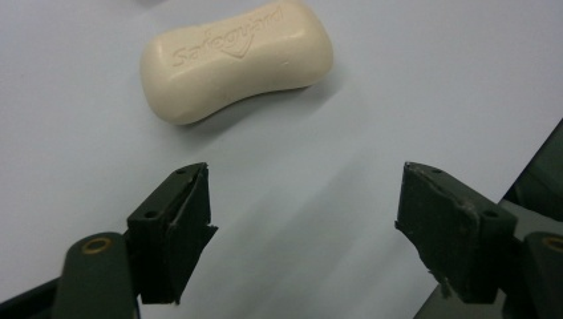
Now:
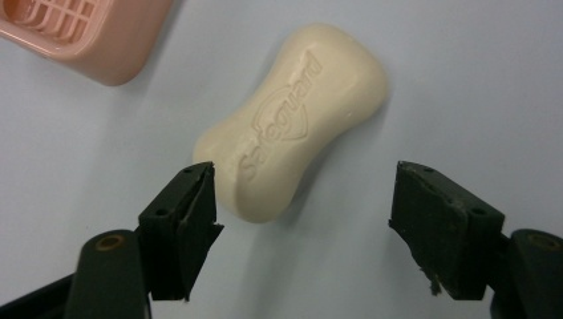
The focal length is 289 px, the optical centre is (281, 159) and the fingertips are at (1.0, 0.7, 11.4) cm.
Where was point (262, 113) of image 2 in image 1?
[218, 28]
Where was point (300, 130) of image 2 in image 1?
[239, 50]
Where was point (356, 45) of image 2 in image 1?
[313, 15]
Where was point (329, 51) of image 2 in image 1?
[295, 11]
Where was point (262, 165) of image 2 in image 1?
[192, 59]
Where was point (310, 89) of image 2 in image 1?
[264, 27]
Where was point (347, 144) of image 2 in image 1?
[272, 109]
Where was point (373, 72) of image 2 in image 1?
[319, 39]
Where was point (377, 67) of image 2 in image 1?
[325, 38]
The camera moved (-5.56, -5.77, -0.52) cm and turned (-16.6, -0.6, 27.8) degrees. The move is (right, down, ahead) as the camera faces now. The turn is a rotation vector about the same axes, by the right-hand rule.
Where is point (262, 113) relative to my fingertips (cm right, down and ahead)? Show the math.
Same point in image 1: (218, 28)
Lens distortion: small
With the camera's turn undone = (218, 28) rotated by (16.6, 0.6, -27.8) degrees = (125, -31)
Parallax in y = -31 - 113 = -144 px
Pixels from centre = -31 - 159 = -190 px
Depth = (focal length * move down - pixels from centre * move ahead) / parallax = (289 * (-5.77) - (-190) * (-0.52)) / (-144) = (-1667.53 - 98.8) / (-144) = -1766.33 / (-144) = 12.3 cm
Right of the camera = (x - centre x) * depth / focal length = (262 - 281) * 12.3 / 289 = -0.8 cm
Down from the camera = (y - centre y) * depth / focal length = (113 - 159) * 12.3 / 289 = -2.0 cm
From the fingertips = (right, down, depth) - fingertips = (-0.8, -2.0, 12.3) - (1.0, 0.7, 11.4) = (-1.8, -2.7, 0.9) cm
Would closing now pinch that exact spot? no
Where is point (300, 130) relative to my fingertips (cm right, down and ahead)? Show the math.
Same point in image 1: (239, 50)
Lens distortion: small
With the camera's turn undone = (239, 50) rotated by (16.6, 0.6, -27.8) degrees = (161, -17)
Parallax in y = -17 - 130 = -147 px
Pixels from centre = -17 - 159 = -176 px
Depth = (focal length * move down - pixels from centre * move ahead) / parallax = (289 * (-5.77) - (-176) * (-0.52)) / (-147) = (-1667.53 - 91.52) / (-147) = -1759.05 / (-147) = 12.0 cm
Right of the camera = (x - centre x) * depth / focal length = (300 - 281) * 12.0 / 289 = 0.8 cm
Down from the camera = (y - centre y) * depth / focal length = (130 - 159) * 12.0 / 289 = -1.2 cm
From the fingertips = (right, down, depth) - fingertips = (0.8, -1.2, 12.0) - (1.0, 0.7, 11.4) = (-0.2, -1.9, 0.6) cm
Would closing now pinch that exact spot? maybe
